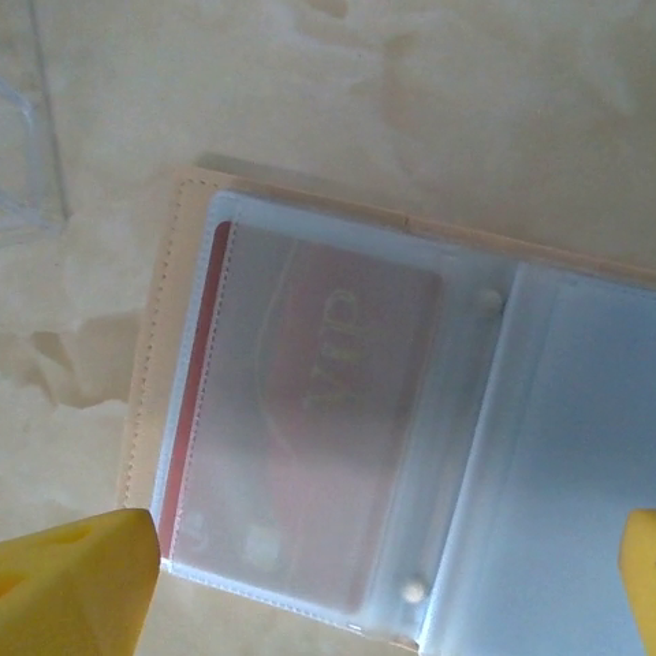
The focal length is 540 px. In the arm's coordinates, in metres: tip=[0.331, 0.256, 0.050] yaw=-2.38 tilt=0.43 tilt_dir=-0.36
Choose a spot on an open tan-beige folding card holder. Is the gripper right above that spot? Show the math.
Open tan-beige folding card holder: at (168, 342)
Going straight down, the gripper lands at: (416, 478)
Error right in the picture: about -0.066 m
Error up in the picture: about 0.030 m
Picture right, in the arm's axes = (cos(yaw), sin(yaw)) = (cos(-2.38), sin(-2.38)) = (-0.724, -0.690)
Picture up, in the arm's axes = (-sin(yaw), cos(yaw)) = (0.690, -0.724)
Move = error right * picture right + error up * picture up = -0.066 * (-0.724, -0.690) + 0.030 * (0.690, -0.724) = (0.068, 0.024) m
Goal = tip + move = (0.331, 0.256) + (0.068, 0.024) = (0.399, 0.280) m
Distance to move = sqrt(0.068^2 + 0.024^2) = 0.072 m
Lined up (within 0.02 m)? 0.072 >= 0.02, so no
